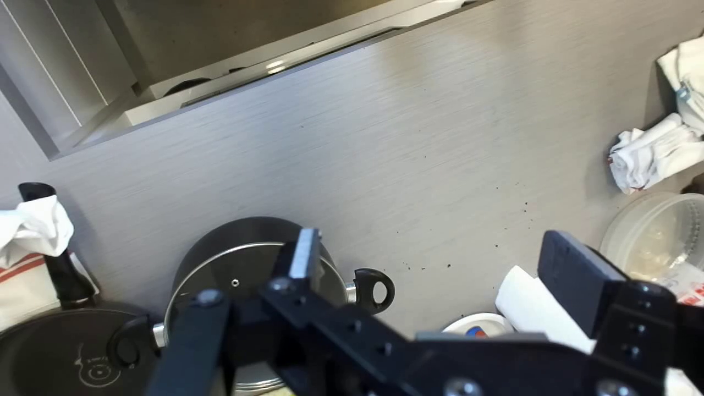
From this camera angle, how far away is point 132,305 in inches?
24.26

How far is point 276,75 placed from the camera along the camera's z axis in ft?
1.853

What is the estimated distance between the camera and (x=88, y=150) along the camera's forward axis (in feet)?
1.705

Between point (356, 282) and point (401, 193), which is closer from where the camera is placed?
point (356, 282)

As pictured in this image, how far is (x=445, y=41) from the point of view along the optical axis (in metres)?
0.603

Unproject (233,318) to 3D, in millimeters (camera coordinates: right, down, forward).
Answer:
(-31, 31, 106)

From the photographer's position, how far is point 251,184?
1.969ft

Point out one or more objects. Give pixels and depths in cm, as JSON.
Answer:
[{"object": "lid", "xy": [231, 274], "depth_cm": 51.9}]

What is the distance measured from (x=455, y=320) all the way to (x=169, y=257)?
0.569 meters

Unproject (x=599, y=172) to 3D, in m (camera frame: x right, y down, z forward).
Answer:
(0.483, -0.053, 0.791)

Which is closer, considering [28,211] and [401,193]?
[28,211]

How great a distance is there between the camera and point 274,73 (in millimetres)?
585

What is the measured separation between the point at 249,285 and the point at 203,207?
147 millimetres

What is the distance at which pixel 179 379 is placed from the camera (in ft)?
0.271

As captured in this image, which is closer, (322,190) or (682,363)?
(682,363)

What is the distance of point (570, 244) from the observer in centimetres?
14.3

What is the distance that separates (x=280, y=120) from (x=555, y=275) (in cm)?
48.5

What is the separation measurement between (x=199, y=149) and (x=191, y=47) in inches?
40.48
